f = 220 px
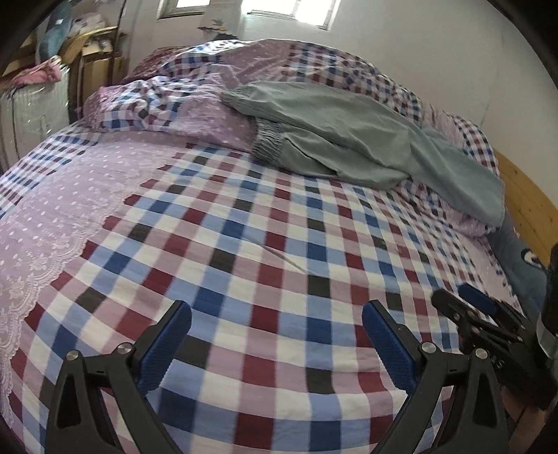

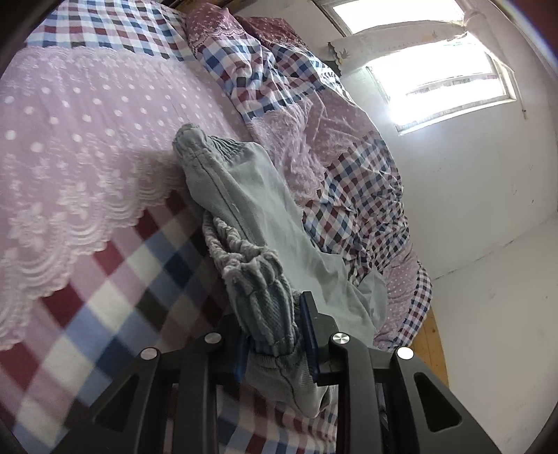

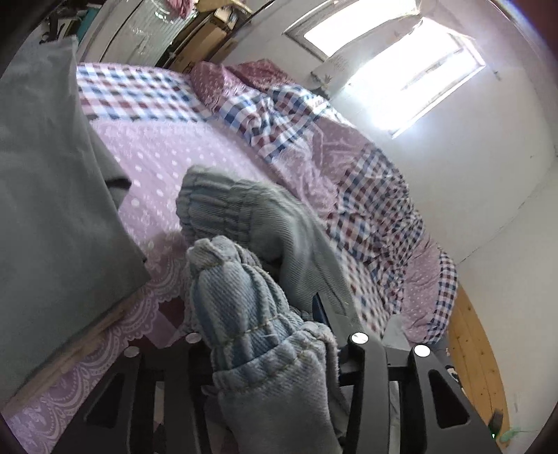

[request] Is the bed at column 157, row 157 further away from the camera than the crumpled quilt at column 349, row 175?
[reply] no
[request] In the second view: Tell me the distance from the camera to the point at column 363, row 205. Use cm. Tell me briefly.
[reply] 70.0 cm from the camera.
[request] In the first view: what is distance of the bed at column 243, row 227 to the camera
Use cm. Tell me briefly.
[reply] Depth: 24.3 cm.
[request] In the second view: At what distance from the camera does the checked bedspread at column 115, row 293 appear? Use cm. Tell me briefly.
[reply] Around 10.7 cm.
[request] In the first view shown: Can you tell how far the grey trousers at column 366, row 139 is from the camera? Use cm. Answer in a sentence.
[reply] The camera is 48.9 cm from the grey trousers at column 366, row 139.
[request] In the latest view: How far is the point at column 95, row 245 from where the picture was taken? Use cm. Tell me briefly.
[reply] Somewhere near 8.9 cm.
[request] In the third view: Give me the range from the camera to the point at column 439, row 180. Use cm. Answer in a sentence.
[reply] Its depth is about 104.8 cm.
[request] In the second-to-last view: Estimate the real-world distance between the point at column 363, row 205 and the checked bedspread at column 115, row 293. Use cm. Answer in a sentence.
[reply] It's about 73.9 cm.
